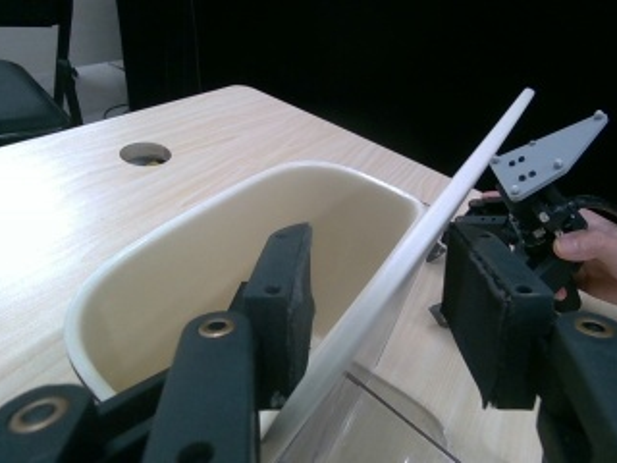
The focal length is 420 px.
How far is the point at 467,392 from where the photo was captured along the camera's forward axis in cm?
28.9

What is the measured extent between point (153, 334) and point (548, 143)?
28.2 cm

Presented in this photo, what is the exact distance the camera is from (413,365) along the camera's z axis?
0.300 meters

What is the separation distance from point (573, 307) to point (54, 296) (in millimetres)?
417

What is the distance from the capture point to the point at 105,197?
0.389 m

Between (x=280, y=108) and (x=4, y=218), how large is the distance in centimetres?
37.3

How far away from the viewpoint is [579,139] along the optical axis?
27.5 cm

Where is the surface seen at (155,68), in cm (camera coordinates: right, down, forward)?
(-49.9, -53.4, 140.3)

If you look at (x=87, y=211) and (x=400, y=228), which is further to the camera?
(x=87, y=211)

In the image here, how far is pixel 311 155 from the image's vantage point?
1.715ft

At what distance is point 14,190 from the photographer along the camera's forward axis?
37.5 centimetres

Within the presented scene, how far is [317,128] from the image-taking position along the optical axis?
1.921ft

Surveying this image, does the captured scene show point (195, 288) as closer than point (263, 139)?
Yes

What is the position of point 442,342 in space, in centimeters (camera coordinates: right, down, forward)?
(10.6, 8.7, 32.2)

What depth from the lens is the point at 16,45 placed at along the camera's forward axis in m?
1.333

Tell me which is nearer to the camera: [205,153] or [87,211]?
[87,211]

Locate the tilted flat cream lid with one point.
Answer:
(411, 261)

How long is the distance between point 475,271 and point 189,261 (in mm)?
123
